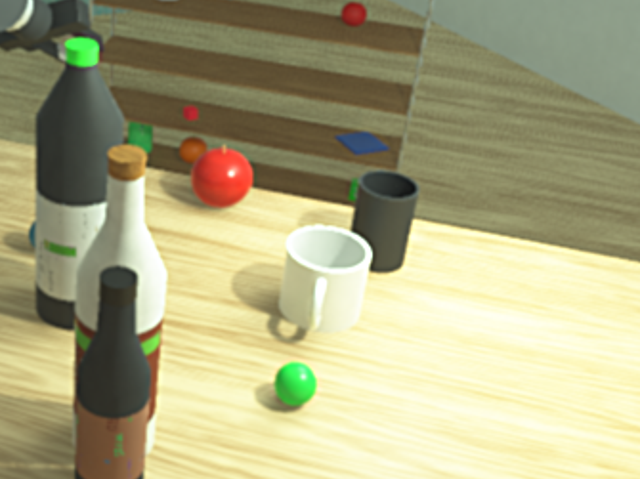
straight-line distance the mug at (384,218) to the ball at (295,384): 0.285 m.
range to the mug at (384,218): 1.199 m.
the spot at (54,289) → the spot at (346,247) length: 0.335 m.
